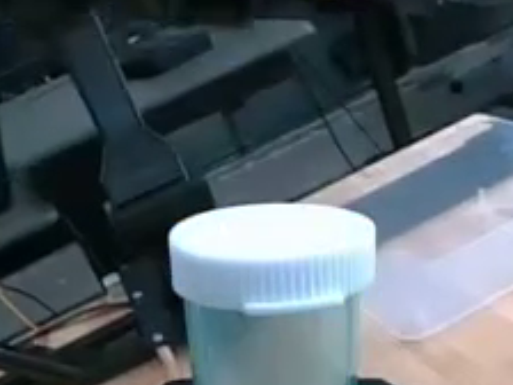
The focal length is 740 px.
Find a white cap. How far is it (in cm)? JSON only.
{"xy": [269, 260], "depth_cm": 8.8}
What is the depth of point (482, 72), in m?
3.56
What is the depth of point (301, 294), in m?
0.09
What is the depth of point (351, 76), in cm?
376.1
